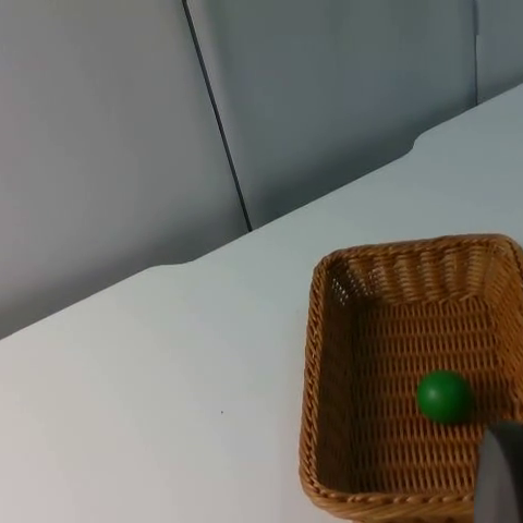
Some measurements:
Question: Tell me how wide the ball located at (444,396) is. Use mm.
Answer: 43 millimetres

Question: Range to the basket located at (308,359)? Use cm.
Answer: 57.1 centimetres

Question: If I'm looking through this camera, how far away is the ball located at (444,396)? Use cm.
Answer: 53.3 centimetres

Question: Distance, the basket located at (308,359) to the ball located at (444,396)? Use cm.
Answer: 11.5 centimetres

